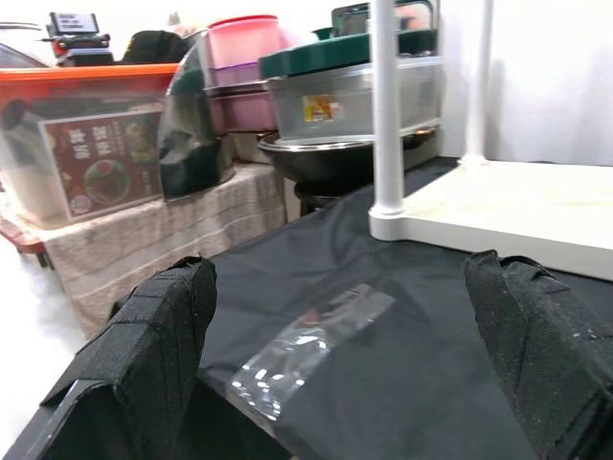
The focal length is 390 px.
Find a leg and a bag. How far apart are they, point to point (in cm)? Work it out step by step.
Leg: at (386, 105), depth ≈ 47.0 cm
Bag: at (306, 344), depth ≈ 33.4 cm
Offset in the image plane ≈ 26.6 cm
Depth offset = 47.0 - 33.4 = 13.6 cm
Distance = √(offset in the image plane² + depth offset²) = √(26.6² + 13.6²) = 29.9 cm
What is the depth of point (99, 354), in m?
0.064
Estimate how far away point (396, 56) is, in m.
0.455
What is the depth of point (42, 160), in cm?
69.7
